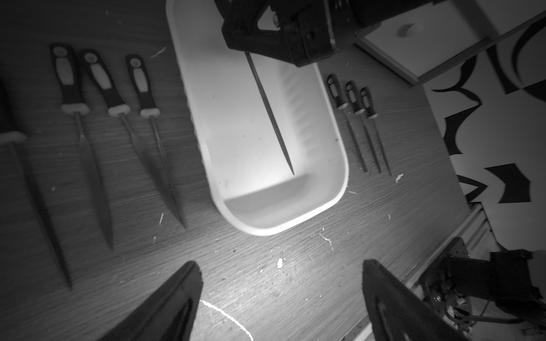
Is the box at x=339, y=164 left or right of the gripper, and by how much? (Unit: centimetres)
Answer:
right 7.6
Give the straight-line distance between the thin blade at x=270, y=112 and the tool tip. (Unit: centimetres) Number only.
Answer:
21.2
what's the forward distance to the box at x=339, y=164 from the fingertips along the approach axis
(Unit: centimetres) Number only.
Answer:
14.5
